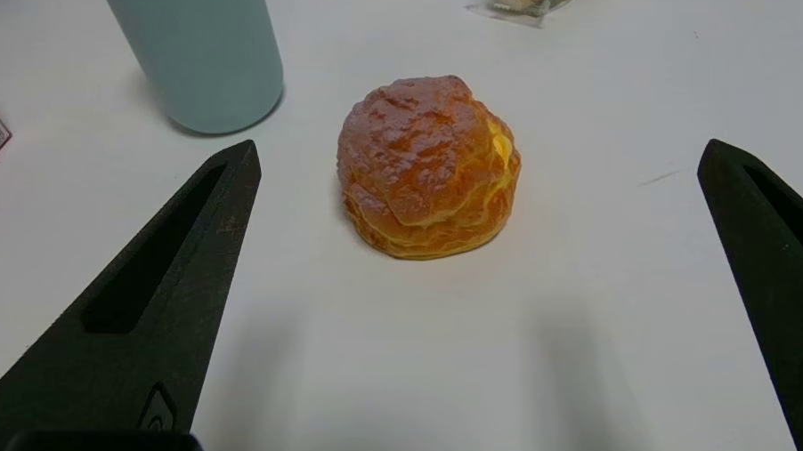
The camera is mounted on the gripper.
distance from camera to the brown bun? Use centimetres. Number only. 20.6
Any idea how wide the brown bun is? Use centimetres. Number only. 7.2
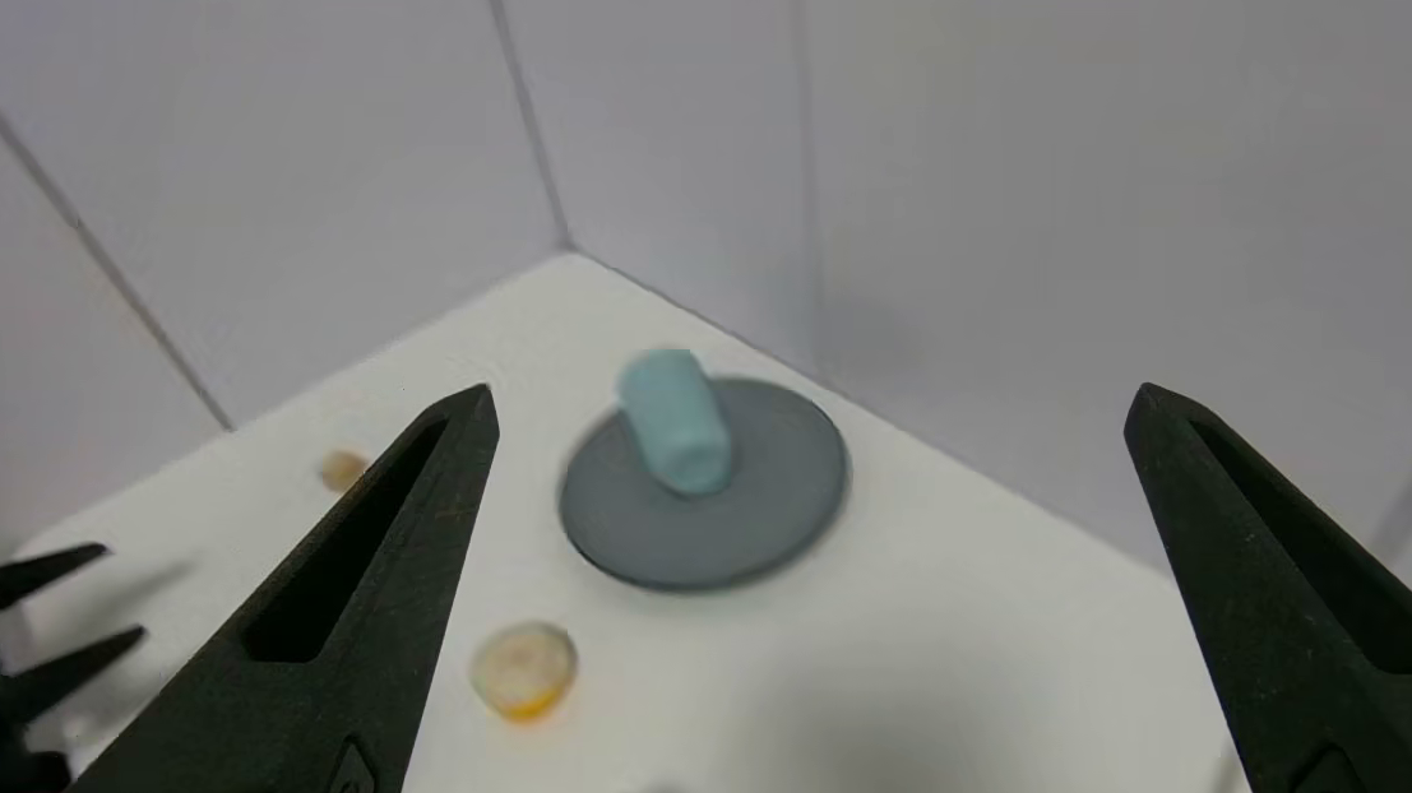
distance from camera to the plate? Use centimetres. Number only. 66.5
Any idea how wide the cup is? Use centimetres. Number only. 7.0
